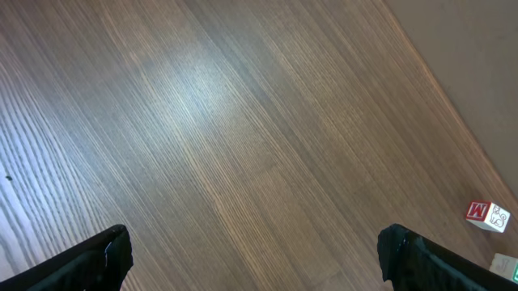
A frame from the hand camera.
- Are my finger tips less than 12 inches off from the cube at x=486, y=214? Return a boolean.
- false
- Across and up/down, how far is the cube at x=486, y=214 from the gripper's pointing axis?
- right: 12.0 inches, down: 6.4 inches
